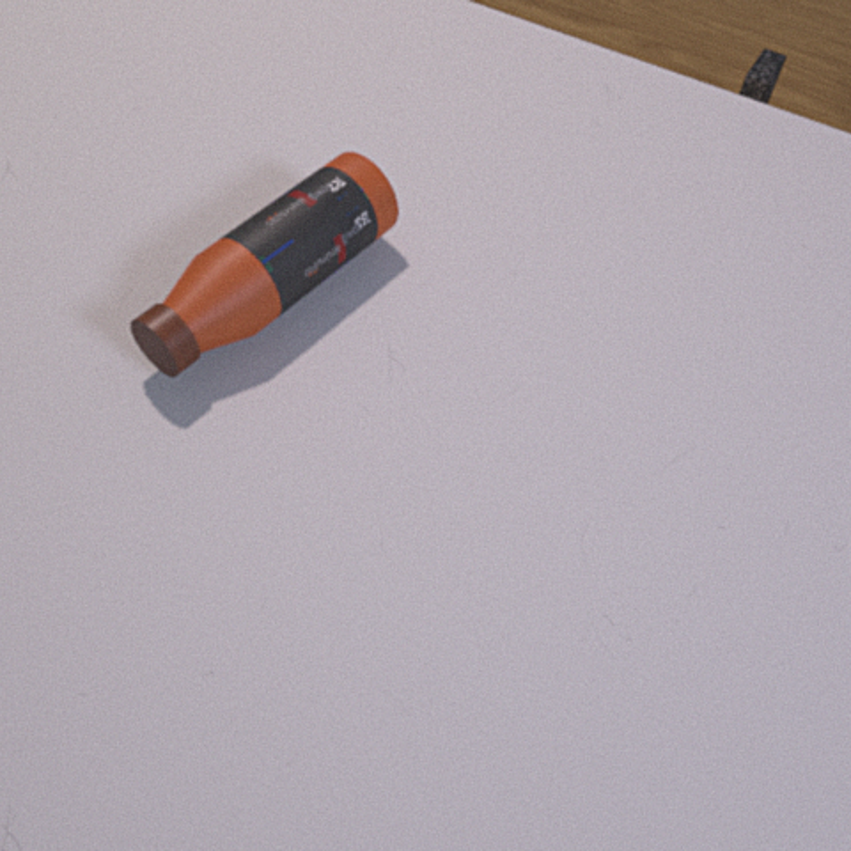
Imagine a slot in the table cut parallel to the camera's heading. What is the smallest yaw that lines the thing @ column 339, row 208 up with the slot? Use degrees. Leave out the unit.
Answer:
36
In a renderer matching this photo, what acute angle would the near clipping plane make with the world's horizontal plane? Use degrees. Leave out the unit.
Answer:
36
